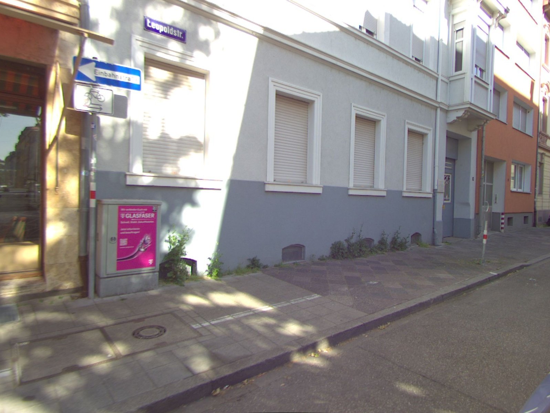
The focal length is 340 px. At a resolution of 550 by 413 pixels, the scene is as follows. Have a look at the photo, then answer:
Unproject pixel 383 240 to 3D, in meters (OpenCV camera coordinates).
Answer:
(2.84, 0.86, 8.85)

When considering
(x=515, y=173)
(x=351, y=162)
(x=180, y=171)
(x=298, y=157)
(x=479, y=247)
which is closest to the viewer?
(x=180, y=171)

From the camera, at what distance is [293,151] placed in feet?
23.4

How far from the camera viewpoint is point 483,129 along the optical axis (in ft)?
41.2

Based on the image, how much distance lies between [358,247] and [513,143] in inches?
454

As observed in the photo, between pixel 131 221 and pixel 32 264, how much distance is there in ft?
4.48

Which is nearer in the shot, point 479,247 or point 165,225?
point 165,225

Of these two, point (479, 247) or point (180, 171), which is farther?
point (479, 247)

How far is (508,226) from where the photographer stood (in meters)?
14.7

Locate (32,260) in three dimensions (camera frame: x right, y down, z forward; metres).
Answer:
(-3.19, 0.68, 4.63)

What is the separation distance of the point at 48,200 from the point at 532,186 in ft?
67.0

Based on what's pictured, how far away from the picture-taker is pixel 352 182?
26.6 ft

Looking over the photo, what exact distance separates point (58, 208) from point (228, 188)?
2482 millimetres

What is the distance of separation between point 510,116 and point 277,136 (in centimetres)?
1289

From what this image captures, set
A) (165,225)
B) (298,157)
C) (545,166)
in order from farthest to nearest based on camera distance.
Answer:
(545,166), (298,157), (165,225)

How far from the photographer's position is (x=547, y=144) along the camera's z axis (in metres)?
18.2

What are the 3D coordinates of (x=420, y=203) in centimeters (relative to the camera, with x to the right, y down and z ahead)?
(438, -9, 1009)

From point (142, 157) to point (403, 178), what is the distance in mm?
7031

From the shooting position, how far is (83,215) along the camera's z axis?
4.57m

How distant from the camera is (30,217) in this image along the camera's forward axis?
508cm

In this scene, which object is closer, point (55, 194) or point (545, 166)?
point (55, 194)

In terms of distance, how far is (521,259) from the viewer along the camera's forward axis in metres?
8.29

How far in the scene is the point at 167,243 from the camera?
532cm
